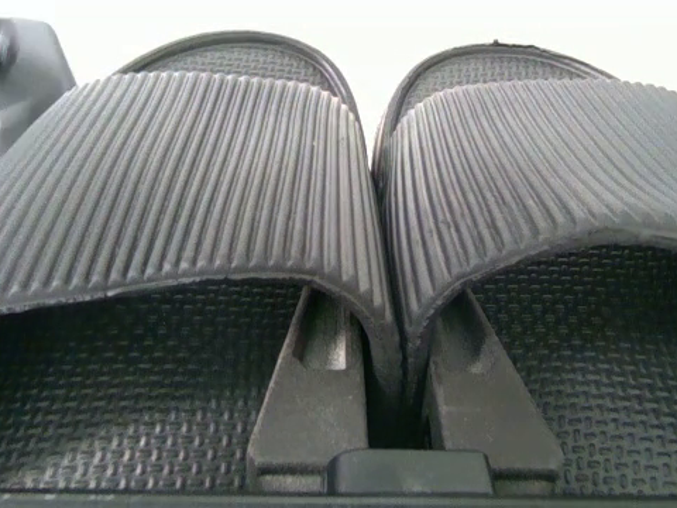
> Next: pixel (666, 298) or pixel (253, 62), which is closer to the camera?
Closer: pixel (666, 298)
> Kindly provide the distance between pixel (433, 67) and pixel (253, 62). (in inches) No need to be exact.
Approximately 2 inches.
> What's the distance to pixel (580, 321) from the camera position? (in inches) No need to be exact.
Approximately 4 inches.
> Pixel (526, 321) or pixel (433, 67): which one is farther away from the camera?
Looks like pixel (433, 67).
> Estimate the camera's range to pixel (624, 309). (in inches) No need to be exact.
It's roughly 4 inches from the lens.
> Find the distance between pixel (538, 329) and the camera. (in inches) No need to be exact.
About 4 inches from the camera.
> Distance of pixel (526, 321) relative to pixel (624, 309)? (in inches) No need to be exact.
That's roughly 1 inch.
